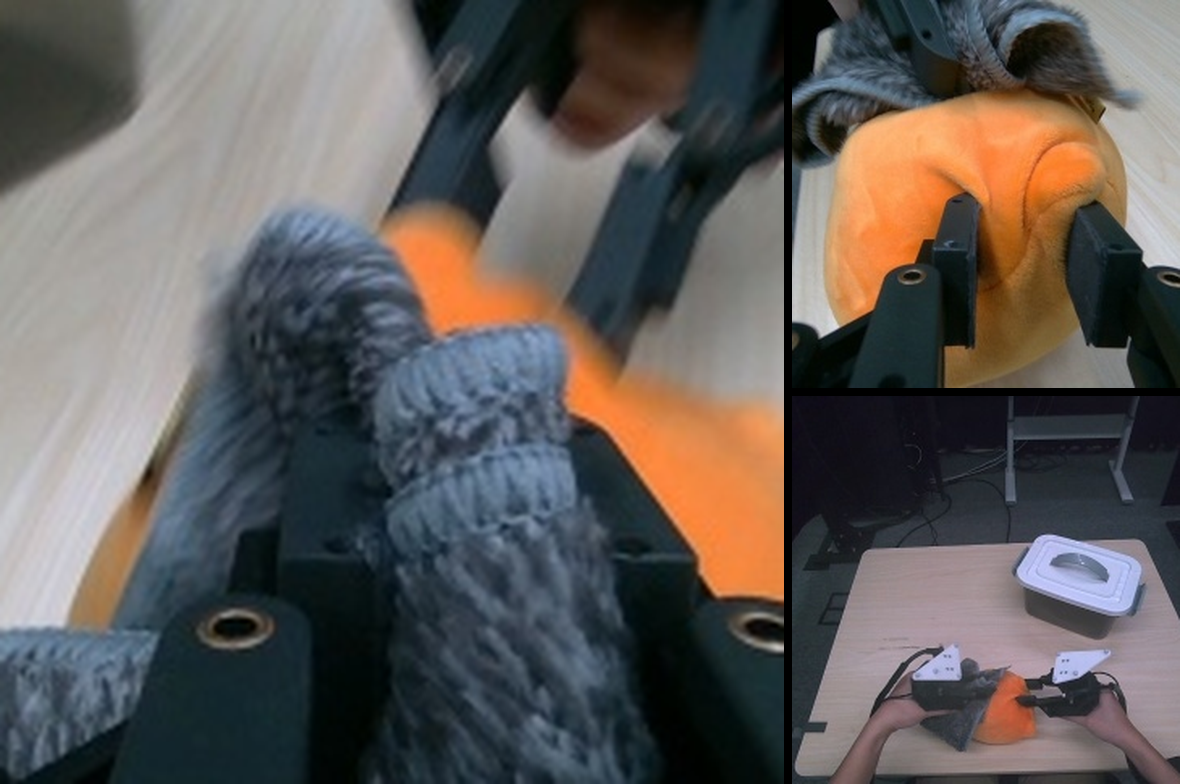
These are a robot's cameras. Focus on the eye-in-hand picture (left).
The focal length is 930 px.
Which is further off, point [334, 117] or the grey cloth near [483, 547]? Point [334, 117]
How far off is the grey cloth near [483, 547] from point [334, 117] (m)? 0.31 metres
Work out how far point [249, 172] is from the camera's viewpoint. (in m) 0.34 metres
